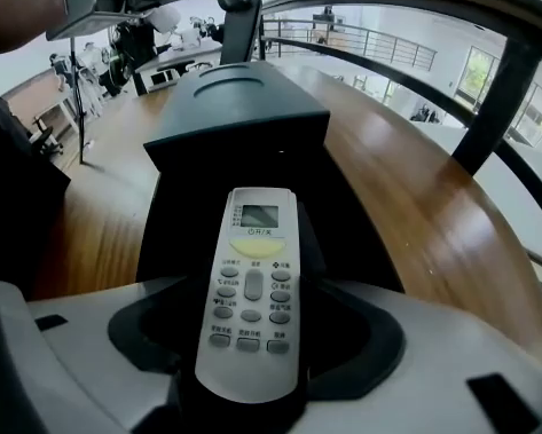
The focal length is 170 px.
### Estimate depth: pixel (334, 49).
Approximately 39.9 centimeters

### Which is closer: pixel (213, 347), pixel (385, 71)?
Pixel (213, 347)

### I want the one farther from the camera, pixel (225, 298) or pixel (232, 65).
Pixel (232, 65)

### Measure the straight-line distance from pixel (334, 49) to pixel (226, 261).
Approximately 68.2 centimeters

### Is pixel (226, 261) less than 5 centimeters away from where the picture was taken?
No

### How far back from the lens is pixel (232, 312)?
Approximately 9.0 centimeters

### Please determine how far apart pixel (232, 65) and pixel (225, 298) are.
Approximately 32.8 centimeters

